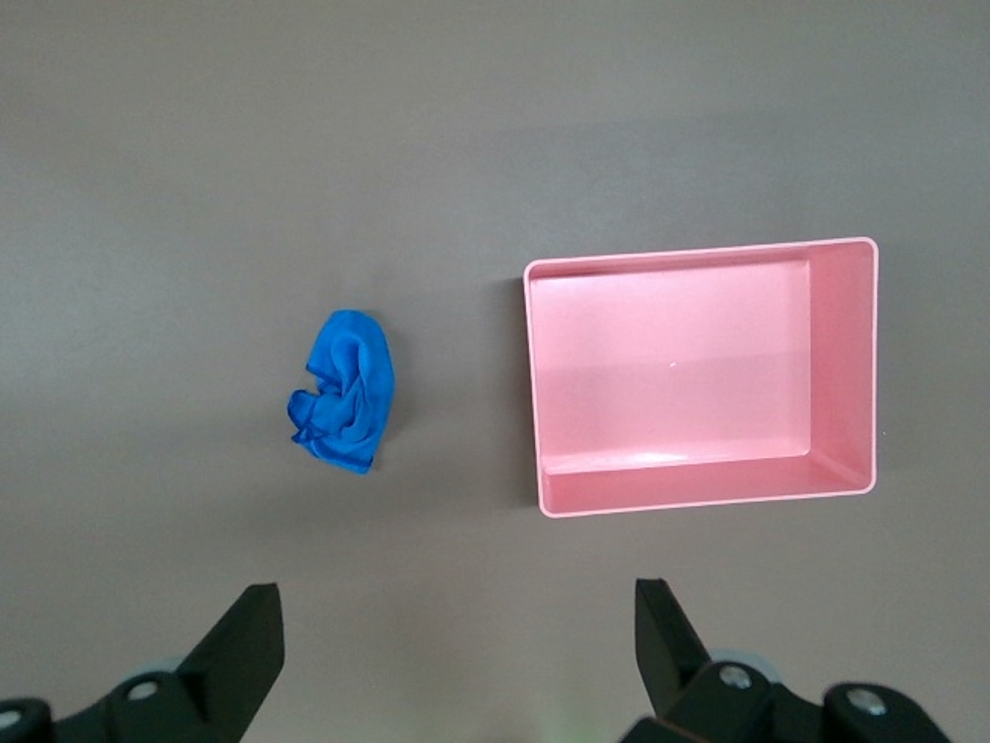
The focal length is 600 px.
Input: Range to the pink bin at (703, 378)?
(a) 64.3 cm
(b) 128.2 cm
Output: (a)
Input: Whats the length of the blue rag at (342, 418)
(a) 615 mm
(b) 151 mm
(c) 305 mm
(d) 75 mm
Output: (b)
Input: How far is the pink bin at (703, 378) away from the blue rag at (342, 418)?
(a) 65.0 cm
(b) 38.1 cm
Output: (b)
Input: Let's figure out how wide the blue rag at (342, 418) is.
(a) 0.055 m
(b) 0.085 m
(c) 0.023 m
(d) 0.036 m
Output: (b)
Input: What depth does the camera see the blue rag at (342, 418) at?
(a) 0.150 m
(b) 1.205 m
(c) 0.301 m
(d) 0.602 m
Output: (d)
